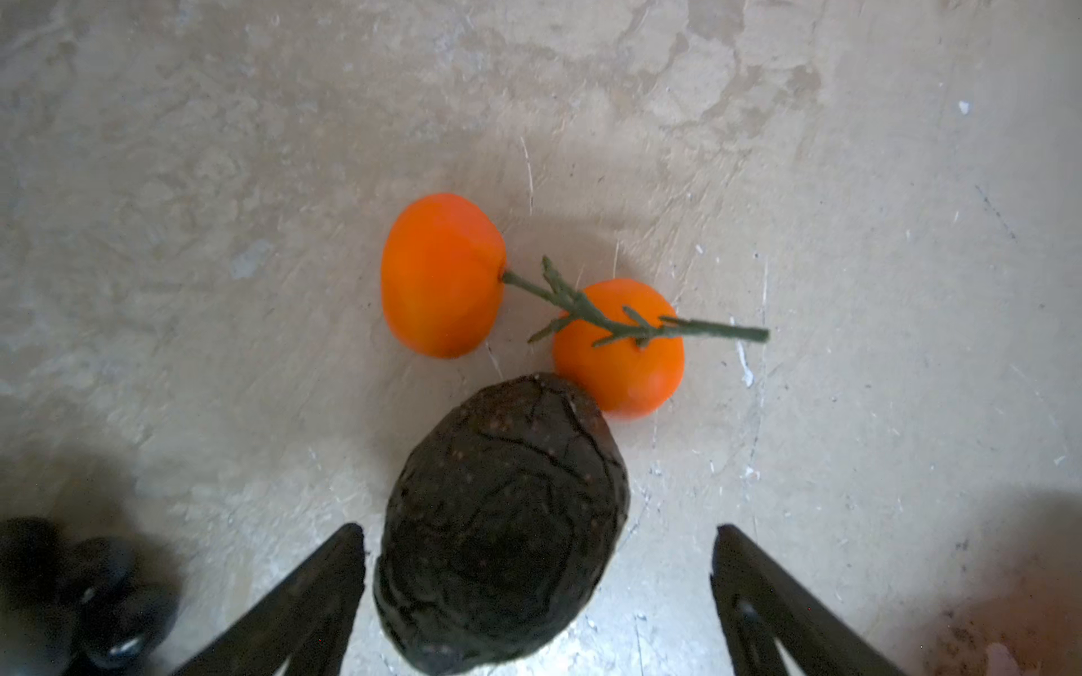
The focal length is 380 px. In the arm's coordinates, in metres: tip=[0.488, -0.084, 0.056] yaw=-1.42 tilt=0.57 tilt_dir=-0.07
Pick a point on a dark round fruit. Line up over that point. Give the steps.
Dark round fruit: at (125, 627)
Where the gripper would land: (519, 498)
Offset right in the image ≈ -0.110 m
Offset up in the image ≈ -0.023 m
Image right, in the arm's axes = (cos(yaw), sin(yaw)) = (cos(-1.42), sin(-1.42)) = (0.150, -0.989)
Image up, in the arm's axes = (-sin(yaw), cos(yaw)) = (0.989, 0.150)
Move = offset right × image right + offset up × image up = -0.110 × (0.150, -0.989) + (-0.023) × (0.989, 0.150) = (-0.039, 0.105) m
Goal = tip + move = (0.488, -0.084) + (-0.039, 0.105) = (0.449, 0.021) m
Distance to move = √((-0.039)² + 0.105²) = 0.112 m
Lined up to begin with (within 0.02 m)? 0.112 ≥ 0.02, so no
